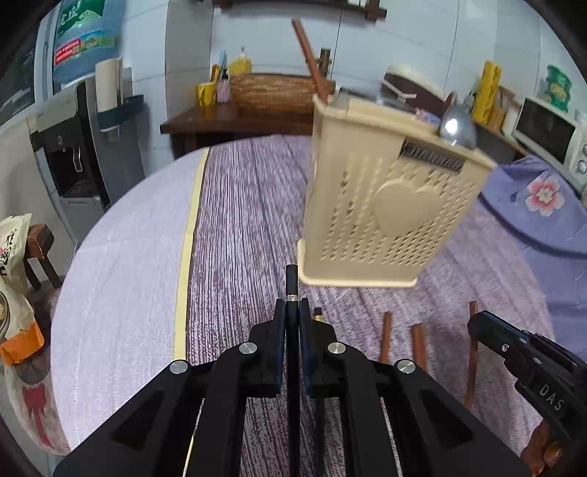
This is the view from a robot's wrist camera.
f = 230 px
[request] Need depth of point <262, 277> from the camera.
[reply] 8.4 inches
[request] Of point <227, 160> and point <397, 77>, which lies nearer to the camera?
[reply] point <227, 160>
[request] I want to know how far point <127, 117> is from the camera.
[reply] 18.8 inches
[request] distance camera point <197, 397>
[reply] 2.5 inches
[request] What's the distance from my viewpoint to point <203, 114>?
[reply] 26.1 inches
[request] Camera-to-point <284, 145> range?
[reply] 17.3 inches
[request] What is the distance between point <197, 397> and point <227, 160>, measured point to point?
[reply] 14.6 inches
